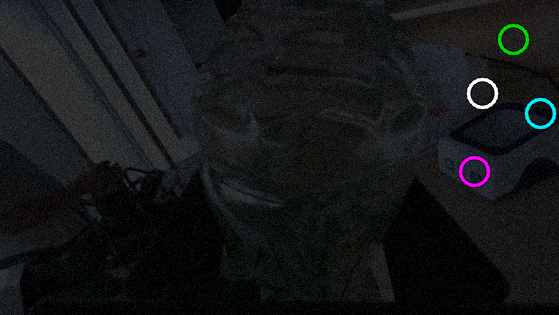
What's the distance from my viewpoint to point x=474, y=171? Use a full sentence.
The distance between the lens and point x=474, y=171 is 35.0 cm.
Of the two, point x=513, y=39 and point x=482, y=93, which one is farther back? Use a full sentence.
When point x=513, y=39 and point x=482, y=93 are compared by camera distance, the farther is point x=513, y=39.
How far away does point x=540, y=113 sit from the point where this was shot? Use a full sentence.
In camera coordinates, point x=540, y=113 has a depth of 33.8 cm.
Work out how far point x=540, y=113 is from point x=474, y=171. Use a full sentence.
A straight line from point x=540, y=113 to point x=474, y=171 would be 10.1 cm long.
